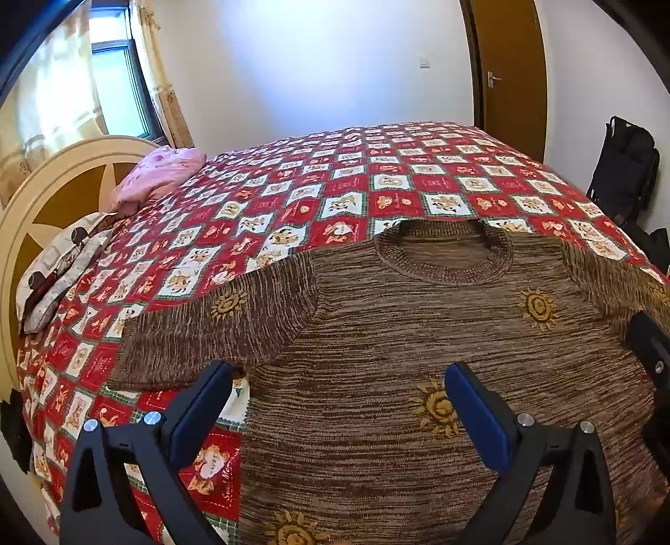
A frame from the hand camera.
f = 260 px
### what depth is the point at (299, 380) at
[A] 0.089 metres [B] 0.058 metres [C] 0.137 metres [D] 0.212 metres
D

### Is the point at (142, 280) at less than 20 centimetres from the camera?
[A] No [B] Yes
A

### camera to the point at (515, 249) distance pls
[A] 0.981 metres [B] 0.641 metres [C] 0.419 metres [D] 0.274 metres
D

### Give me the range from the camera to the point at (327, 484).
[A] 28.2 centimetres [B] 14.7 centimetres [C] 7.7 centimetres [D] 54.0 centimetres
B

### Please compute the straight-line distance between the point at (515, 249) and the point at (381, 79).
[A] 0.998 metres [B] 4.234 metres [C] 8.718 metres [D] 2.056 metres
D

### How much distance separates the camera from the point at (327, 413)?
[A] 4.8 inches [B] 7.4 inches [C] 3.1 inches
B

